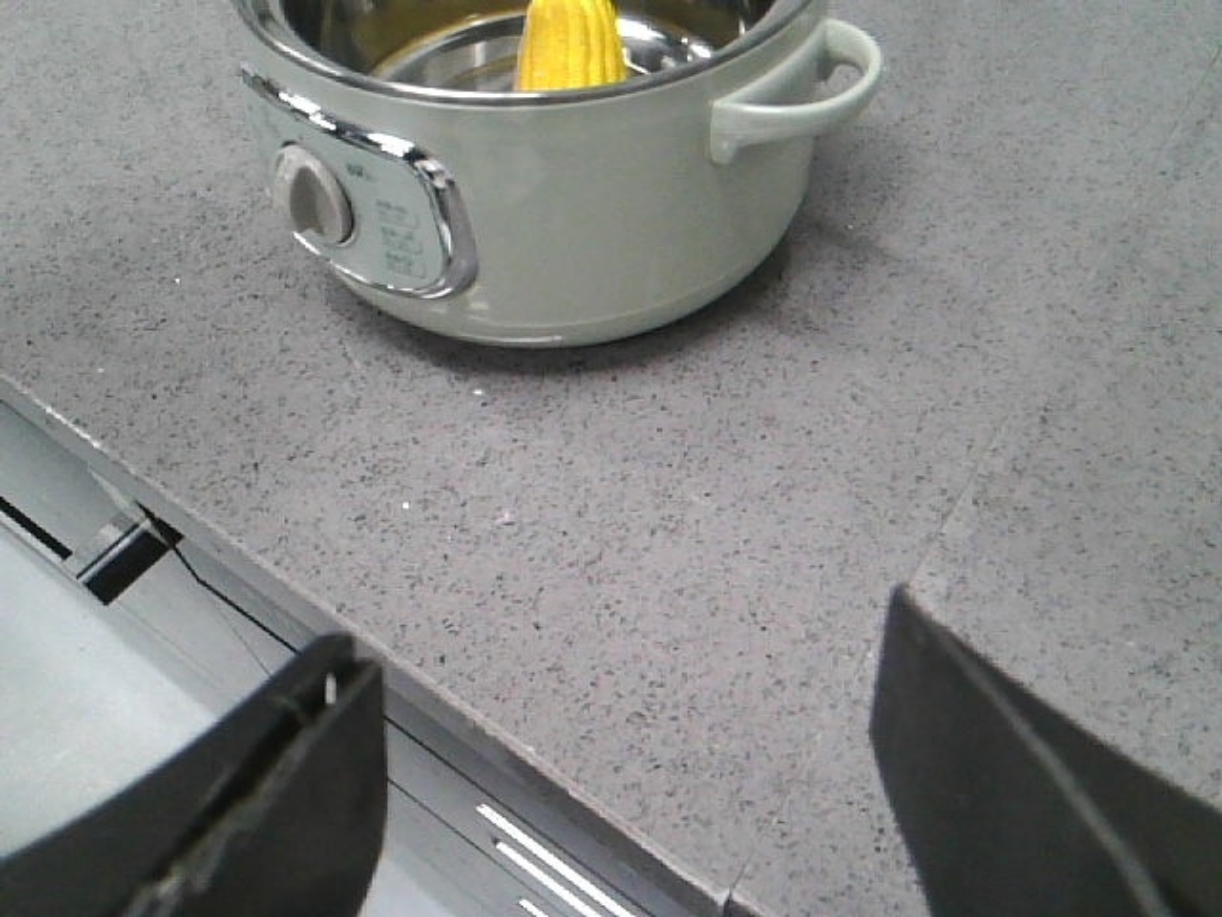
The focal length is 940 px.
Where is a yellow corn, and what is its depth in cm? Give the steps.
Pixel: (569, 48)
Opposite edges: (522, 45), (621, 45)
Apparent size = 621 - 522 = 99 px
Physical size ~ 4.4 cm
Depth = focal length * physical size / apparent size = 940 * 4.4 / 99 = 41.8 cm
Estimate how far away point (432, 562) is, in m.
0.357
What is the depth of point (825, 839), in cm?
29.3
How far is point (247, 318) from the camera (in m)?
0.441
